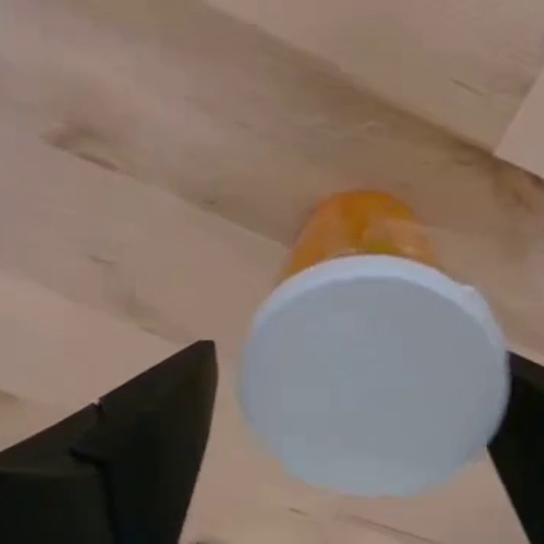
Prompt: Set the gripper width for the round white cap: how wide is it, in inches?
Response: 1.7

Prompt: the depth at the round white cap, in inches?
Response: 3.1

